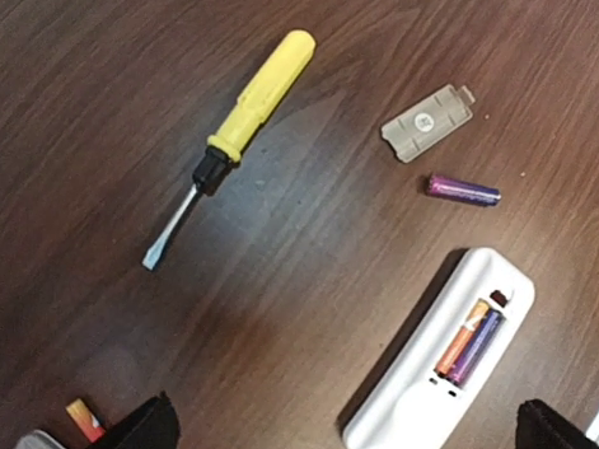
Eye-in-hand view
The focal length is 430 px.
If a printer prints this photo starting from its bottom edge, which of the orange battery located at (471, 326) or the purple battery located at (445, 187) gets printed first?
the orange battery
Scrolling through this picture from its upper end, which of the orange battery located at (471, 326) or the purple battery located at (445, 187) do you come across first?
the purple battery
